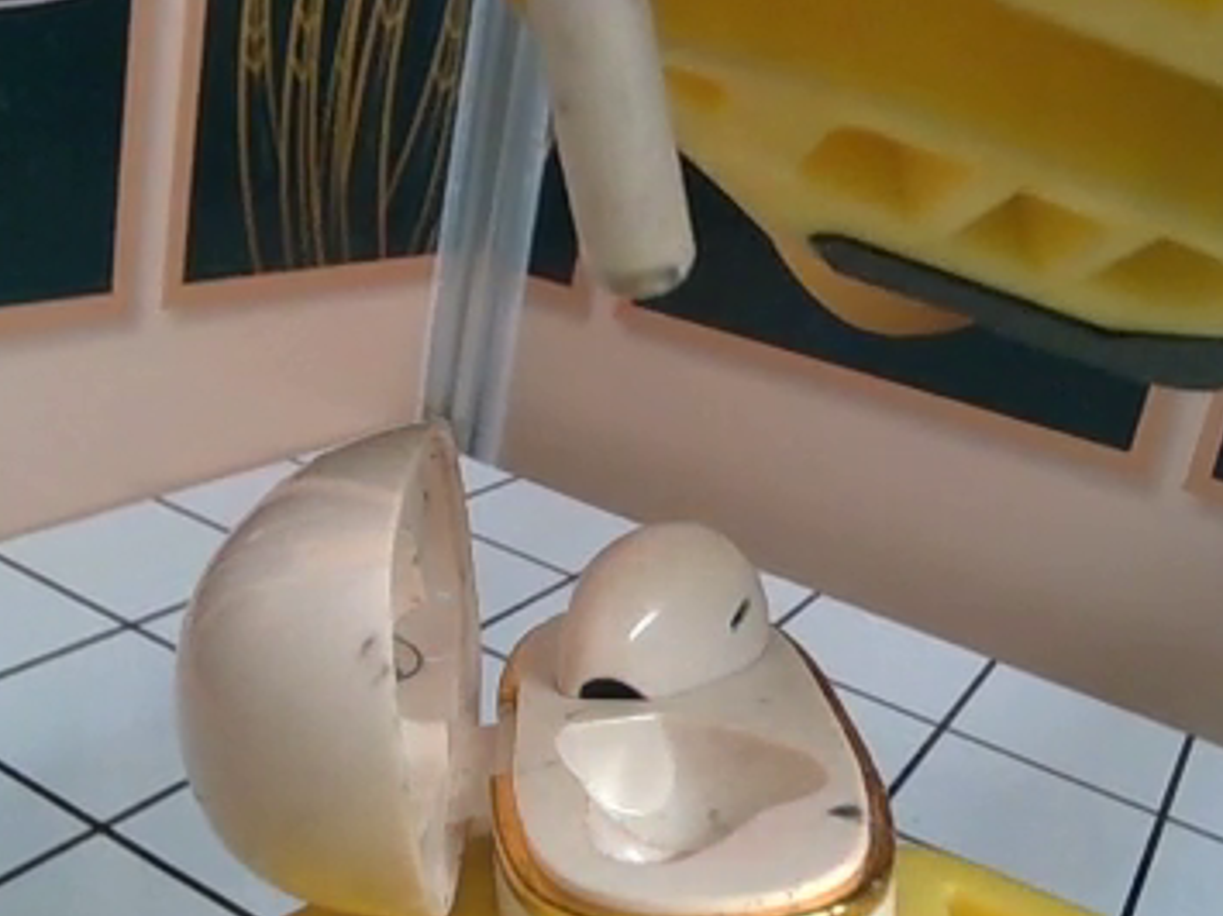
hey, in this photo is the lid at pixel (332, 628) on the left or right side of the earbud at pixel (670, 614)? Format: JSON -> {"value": "left"}
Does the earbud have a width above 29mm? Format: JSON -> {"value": false}
